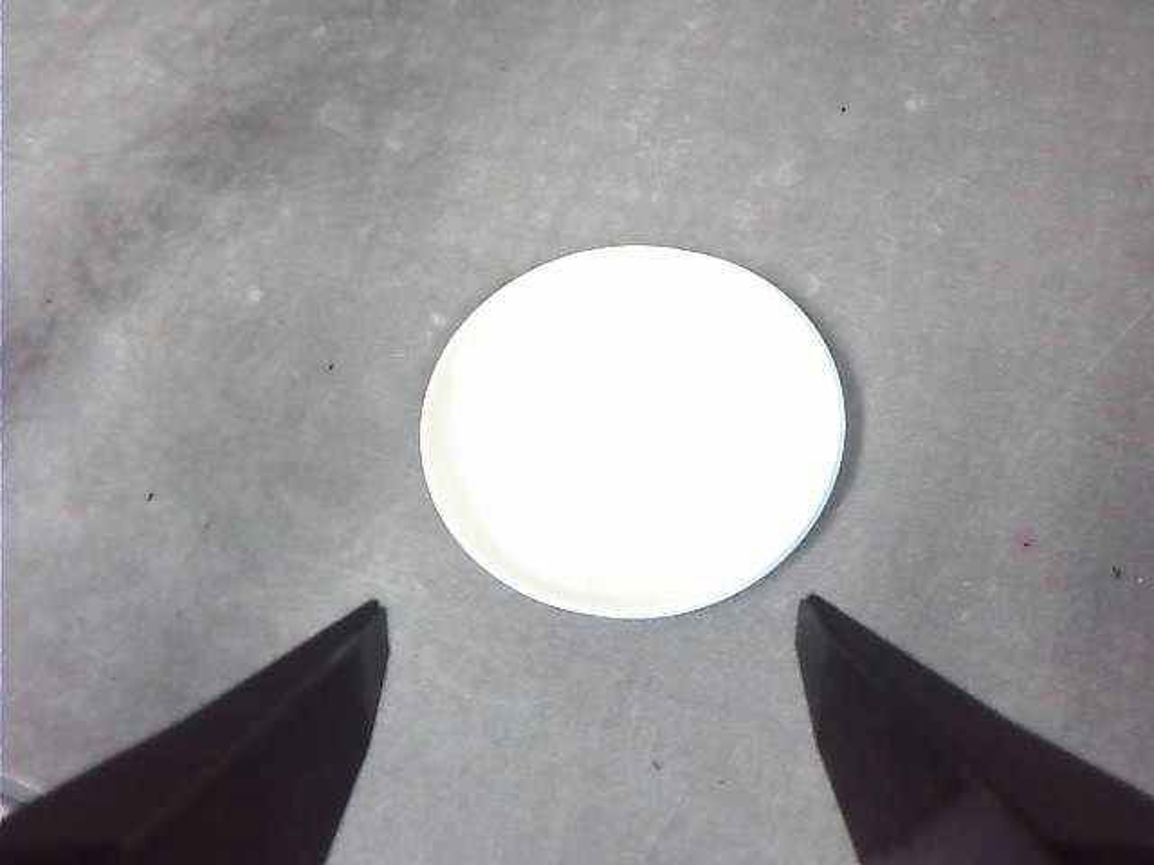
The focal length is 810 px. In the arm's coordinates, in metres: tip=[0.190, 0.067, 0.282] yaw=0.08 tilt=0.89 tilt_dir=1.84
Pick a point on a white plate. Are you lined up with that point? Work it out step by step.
White plate: pixel (631, 431)
Going straight down, the gripper lands at: (727, 788)
Gap right in the picture ≈ -0.036 m
Gap up in the picture ≈ 0.169 m
Picture right, in the arm's axes = (cos(yaw), sin(yaw)) = (cos(0.08), sin(0.08)) = (0.997, 0.080)
Picture up, in the arm's axes = (-sin(yaw), cos(yaw)) = (-0.080, 0.997)
Move = gap right * picture right + gap up * picture up = -0.036 * (0.997, 0.080) + 0.169 * (-0.080, 0.997) = (-0.049, 0.166) m
Target = tip + move = (0.190, 0.067) + (-0.049, 0.166) = (0.141, 0.233) m
Distance to move = sqrt((-0.049)^2 + 0.166^2) = 0.173 m
Lined up (within 0.02 m)? 0.173 >= 0.02, so no
